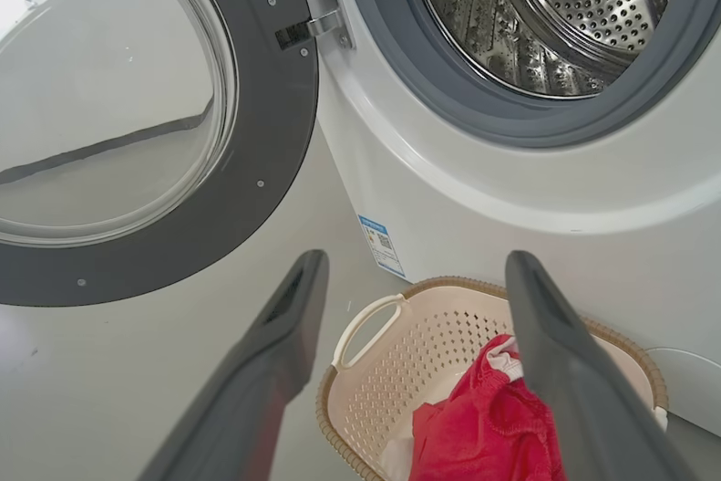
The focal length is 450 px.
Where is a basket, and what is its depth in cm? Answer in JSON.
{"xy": [405, 371], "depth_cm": 54.2}
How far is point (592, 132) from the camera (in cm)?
34.7
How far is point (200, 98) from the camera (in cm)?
42.7
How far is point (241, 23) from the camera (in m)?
0.43
